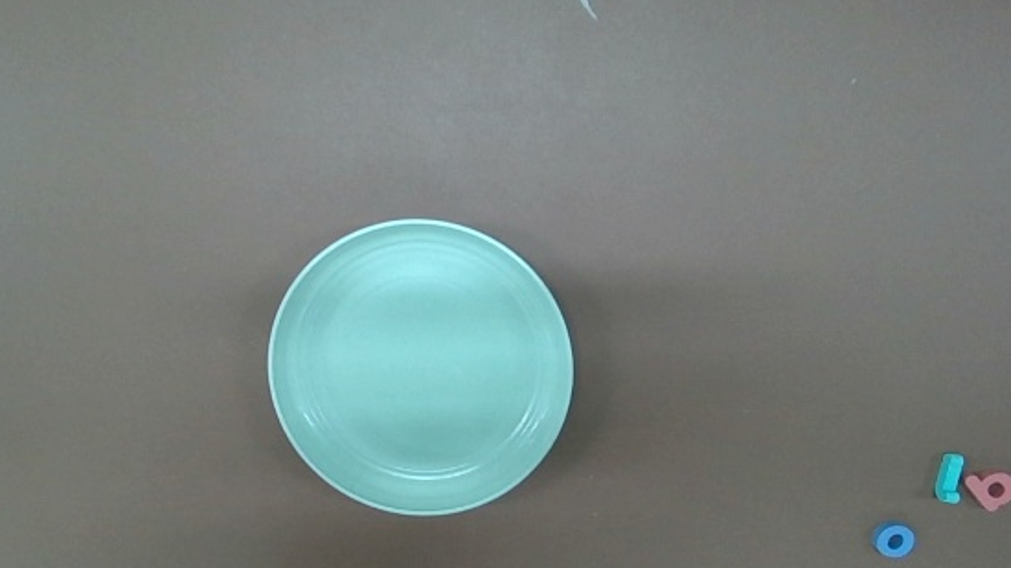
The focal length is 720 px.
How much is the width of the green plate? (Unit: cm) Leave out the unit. 19.7
